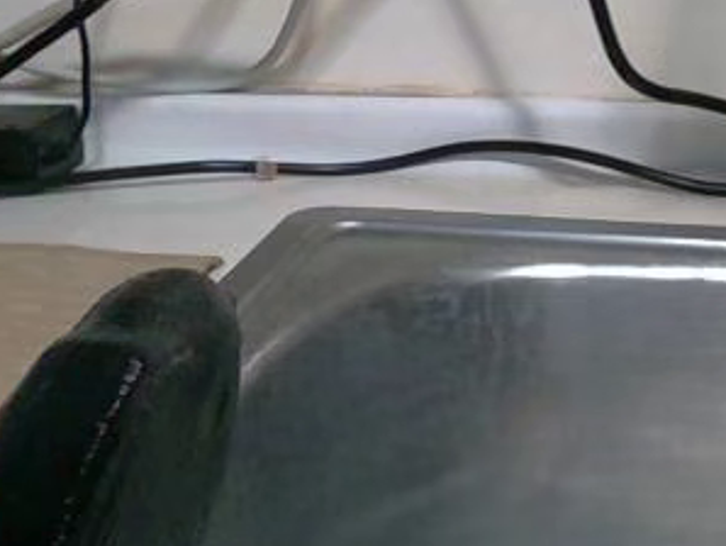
How far does the point at (162, 308) lie from the point of view of this shot? No need to be exact.
Roughly 88 millimeters.

Which one is closer up, the point at (666, 264) or the point at (410, 147)?
The point at (666, 264).

At what distance from the camera does the point at (559, 315) appear? No need to be exact.
Roughly 381 millimeters.

What depth does the camera see the point at (20, 74) at? No need to be exact.
Roughly 513 millimeters.

Looking from the camera, how much further away is the point at (659, 137) than the point at (444, 354)? No need to be exact.
Roughly 68 millimeters.

